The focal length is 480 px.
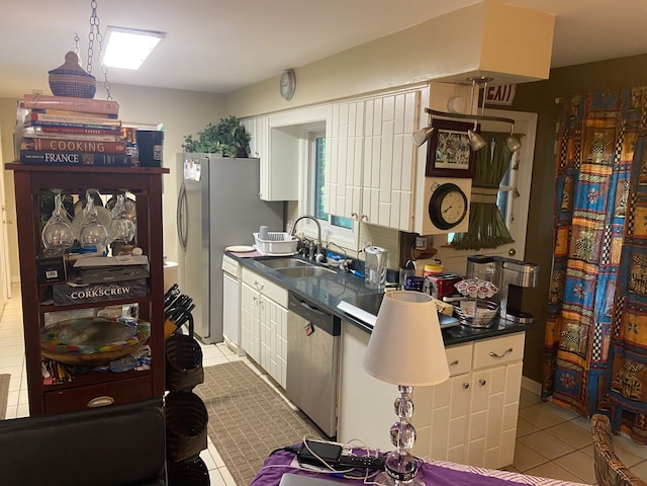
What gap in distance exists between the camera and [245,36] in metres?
2.94

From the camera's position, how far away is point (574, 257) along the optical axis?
11.0ft

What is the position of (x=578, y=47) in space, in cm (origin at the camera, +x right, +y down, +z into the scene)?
(153, -117, 288)

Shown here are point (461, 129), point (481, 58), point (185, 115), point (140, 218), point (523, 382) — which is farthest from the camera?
point (185, 115)

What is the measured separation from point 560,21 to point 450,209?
108 cm

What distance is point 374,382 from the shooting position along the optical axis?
2557 millimetres

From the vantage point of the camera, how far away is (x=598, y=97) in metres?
3.12

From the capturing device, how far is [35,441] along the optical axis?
53.7 inches

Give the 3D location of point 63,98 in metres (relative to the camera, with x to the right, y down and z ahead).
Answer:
(-0.81, -0.45, 1.49)

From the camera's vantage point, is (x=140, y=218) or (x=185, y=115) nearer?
(x=140, y=218)

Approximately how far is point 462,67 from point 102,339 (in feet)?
6.56

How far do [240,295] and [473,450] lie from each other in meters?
2.38

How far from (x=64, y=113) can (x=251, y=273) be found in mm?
2628

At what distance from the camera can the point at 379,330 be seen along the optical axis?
1364 millimetres

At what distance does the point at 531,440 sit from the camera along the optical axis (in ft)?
10.2

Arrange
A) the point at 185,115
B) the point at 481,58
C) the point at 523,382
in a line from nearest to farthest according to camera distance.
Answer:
the point at 481,58 < the point at 523,382 < the point at 185,115

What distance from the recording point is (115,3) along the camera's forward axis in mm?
2361

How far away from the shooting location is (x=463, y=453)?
101 inches

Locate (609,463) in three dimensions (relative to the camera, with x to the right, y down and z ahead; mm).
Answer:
(853, 657, 1436)

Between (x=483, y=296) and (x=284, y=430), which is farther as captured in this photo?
(x=284, y=430)

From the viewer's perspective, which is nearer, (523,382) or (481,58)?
(481,58)

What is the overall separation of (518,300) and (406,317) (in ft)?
5.44

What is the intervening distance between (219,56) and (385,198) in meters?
1.68
